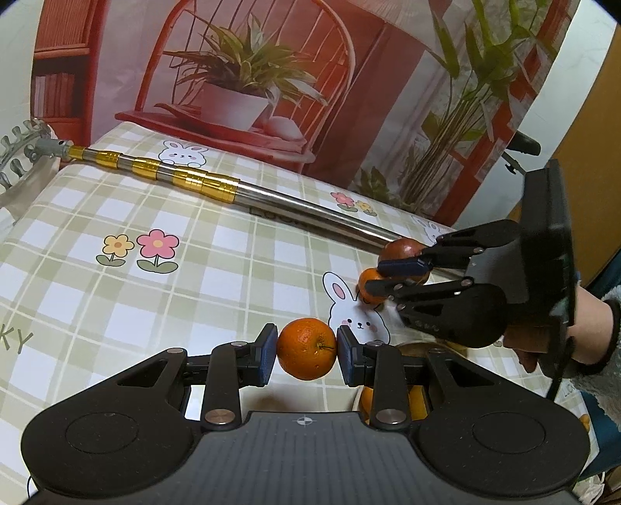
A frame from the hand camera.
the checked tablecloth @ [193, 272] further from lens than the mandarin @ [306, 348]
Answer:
yes
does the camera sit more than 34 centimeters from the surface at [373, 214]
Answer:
yes
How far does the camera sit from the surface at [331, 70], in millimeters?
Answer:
488 millimeters
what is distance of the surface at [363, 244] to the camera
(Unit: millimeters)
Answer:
375 millimeters
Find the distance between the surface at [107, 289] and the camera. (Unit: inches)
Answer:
7.6 inches
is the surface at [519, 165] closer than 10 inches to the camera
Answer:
no
